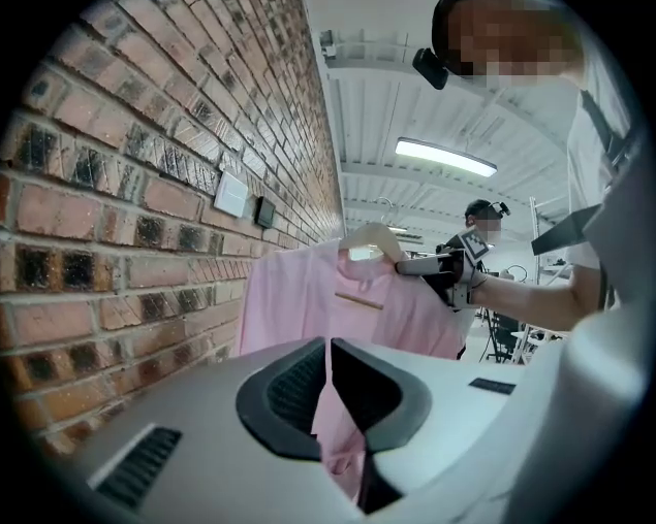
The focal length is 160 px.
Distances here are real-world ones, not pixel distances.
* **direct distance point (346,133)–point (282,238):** 1.95 metres
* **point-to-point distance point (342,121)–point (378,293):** 2.15 metres
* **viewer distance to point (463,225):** 3.49 metres
